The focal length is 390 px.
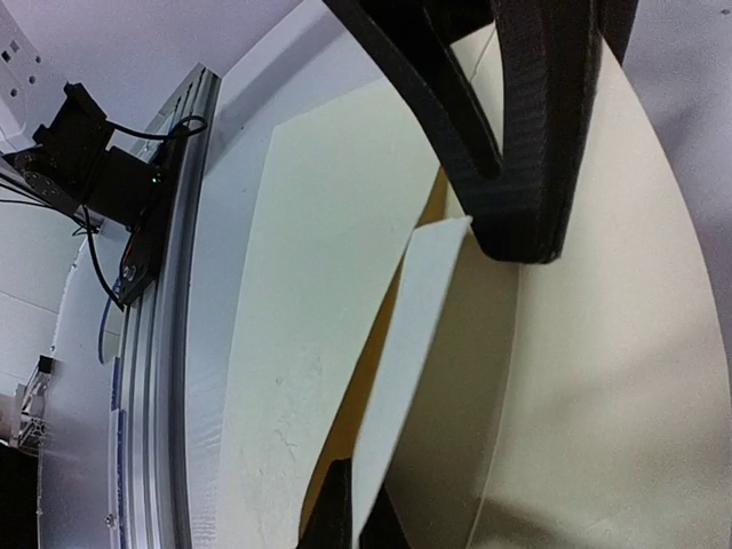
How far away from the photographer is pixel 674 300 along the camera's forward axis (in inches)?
3.14

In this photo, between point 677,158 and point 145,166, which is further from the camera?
point 145,166

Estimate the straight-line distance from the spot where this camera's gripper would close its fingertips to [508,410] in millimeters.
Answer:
46

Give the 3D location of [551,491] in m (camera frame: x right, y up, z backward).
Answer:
(0.051, -0.057, -0.085)

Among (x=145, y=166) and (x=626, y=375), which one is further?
(x=145, y=166)

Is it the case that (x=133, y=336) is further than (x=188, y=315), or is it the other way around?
(x=133, y=336)

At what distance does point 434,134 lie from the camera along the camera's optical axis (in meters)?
0.072

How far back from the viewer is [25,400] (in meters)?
0.581

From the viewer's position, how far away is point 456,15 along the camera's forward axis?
3.05 inches

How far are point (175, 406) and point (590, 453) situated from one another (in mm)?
221

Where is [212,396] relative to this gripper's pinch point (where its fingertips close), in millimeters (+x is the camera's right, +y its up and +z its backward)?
(-78, -13, -103)

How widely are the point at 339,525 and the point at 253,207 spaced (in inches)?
7.97

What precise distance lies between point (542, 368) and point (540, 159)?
0.067 meters

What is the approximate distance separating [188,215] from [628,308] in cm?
30.5

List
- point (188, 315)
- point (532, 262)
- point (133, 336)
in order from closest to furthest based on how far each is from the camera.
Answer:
point (532, 262) → point (188, 315) → point (133, 336)

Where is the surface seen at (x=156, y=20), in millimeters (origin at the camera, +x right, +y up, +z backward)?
(-233, 296, -347)

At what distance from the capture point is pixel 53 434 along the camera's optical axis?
0.429m

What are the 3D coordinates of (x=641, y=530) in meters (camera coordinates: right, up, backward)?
(0.070, -0.063, -0.065)

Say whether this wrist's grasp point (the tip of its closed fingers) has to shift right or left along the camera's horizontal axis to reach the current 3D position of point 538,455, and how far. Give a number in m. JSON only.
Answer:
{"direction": "right", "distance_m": 0.049}

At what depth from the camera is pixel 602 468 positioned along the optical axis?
0.079 metres

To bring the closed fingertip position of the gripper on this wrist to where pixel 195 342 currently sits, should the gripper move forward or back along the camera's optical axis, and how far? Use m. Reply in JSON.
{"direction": "forward", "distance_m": 0.135}

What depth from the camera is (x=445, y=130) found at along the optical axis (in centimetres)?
6.9

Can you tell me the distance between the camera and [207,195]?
29.6 cm

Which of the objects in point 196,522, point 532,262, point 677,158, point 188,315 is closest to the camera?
point 532,262

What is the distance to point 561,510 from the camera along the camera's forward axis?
0.081m

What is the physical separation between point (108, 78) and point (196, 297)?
1.240ft

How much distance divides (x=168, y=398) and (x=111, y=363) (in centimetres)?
11.6
